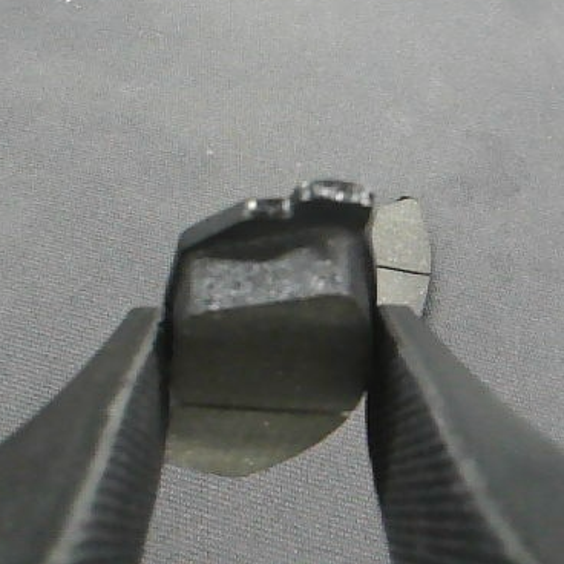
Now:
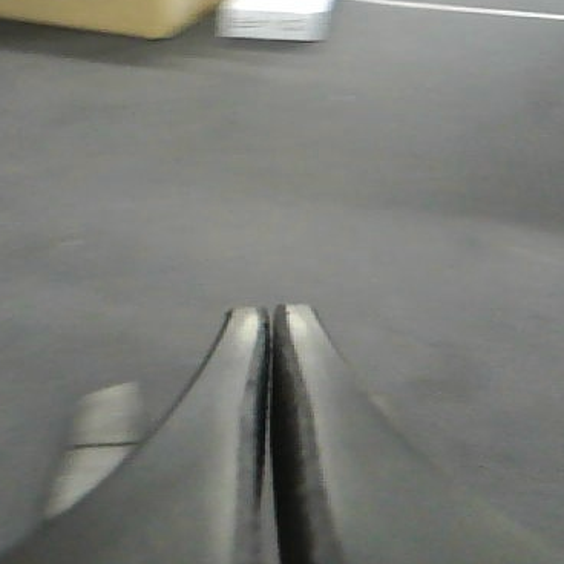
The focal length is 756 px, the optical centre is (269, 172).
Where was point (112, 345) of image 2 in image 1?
[122, 131]
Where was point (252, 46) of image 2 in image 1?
out of view
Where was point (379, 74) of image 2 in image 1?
out of view
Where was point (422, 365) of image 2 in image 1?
[459, 161]
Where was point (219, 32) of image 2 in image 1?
out of view
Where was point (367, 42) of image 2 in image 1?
out of view
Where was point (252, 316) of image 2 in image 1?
moved
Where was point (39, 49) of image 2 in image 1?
out of view
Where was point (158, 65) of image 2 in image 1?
out of view
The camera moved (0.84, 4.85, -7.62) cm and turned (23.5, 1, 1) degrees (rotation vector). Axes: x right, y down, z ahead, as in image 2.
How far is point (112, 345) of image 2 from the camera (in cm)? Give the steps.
In image 1: (122, 131)
Lens distortion: small
Without the rotation = (122, 131) rotated by (-23.5, -1, -1) degrees = (100, 457)
Shift in y = 457 - 345 = 112 px
Pixels from centre = 457 - 172 = 285 px
Depth = (focal length × move down - pixels from centre × move ahead) / shift = (756 × 4.85 - 285 × (-7.62)) / 112 = (3666.6 - (-2171.7)) / 112 = 5838.3 / 112 = 52.1 cm
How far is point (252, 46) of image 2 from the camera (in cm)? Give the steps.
In image 1: out of view, so can't triangulate
Estimated depth ≈ 111.3 cm
